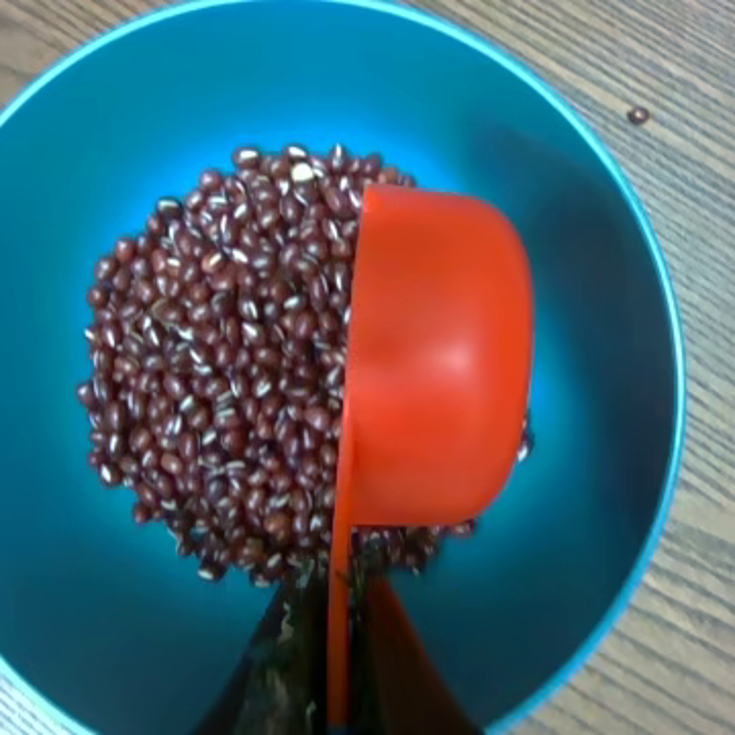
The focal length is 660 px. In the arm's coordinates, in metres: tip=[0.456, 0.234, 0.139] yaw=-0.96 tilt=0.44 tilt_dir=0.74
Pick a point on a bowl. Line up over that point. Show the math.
Bowl: pixel (94, 615)
Spot straight below the gripper: (379, 464)
Offset right in the image ≈ -0.070 m
Offset up in the image ≈ -0.028 m
Image right, in the arm's axes = (cos(yaw), sin(yaw)) = (cos(-0.96), sin(-0.96)) = (0.574, -0.819)
Image up, in the arm's axes = (-sin(yaw), cos(yaw)) = (0.819, 0.574)
Move = offset right * image right + offset up * image up = -0.070 * (0.574, -0.819) + (-0.028) * (0.819, 0.574) = (-0.063, 0.041) m
Goal = tip + move = (0.456, 0.234) + (-0.063, 0.041) = (0.393, 0.275) m
Distance to move = sqrt((-0.063)^2 + 0.041^2) = 0.075 m
Already lined up (within 0.02 m)? 0.075 >= 0.02, so no
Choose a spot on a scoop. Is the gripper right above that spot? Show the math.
Scoop: pixel (437, 356)
Spot straight below the gripper: (379, 464)
Offset right in the image ≈ 0.012 m
Offset up in the image ≈ 0.036 m
Image right, in the arm's axes = (cos(yaw), sin(yaw)) = (cos(-0.96), sin(-0.96)) = (0.574, -0.819)
Image up, in the arm's axes = (-sin(yaw), cos(yaw)) = (0.819, 0.574)
Move = offset right * image right + offset up * image up = 0.012 * (0.574, -0.819) + 0.036 * (0.819, 0.574) = (0.036, 0.011) m
Goal = tip + move = (0.456, 0.234) + (0.036, 0.011) = (0.492, 0.245) m
Distance to move = sqrt(0.036^2 + 0.011^2) = 0.038 m
Lined up (within 0.02 m)? 0.038 >= 0.02, so no
